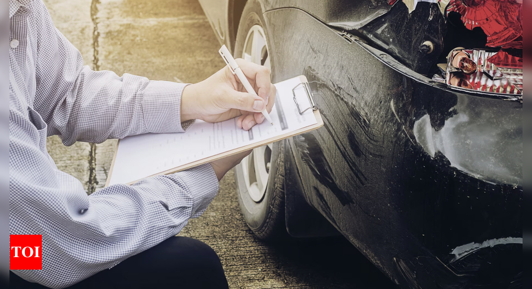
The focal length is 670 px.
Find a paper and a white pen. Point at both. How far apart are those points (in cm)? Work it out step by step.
Paper: at (207, 138), depth ≈ 96.4 cm
White pen: at (240, 76), depth ≈ 95.7 cm
Difference in the image plane ≈ 10.1 cm
Depth difference = 96.4 - 95.7 = 0.7 cm
Straight-line distance = sqrt(difference in the image plane^2 + depth difference^2) = sqrt(10.1^2 + 0.7^2) = 10.1 cm
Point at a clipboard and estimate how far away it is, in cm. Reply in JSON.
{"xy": [246, 147], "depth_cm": 91.2}
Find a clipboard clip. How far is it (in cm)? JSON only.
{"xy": [308, 95], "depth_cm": 96.8}
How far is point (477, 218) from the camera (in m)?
0.76
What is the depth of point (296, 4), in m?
1.04
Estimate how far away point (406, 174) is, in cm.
80.6
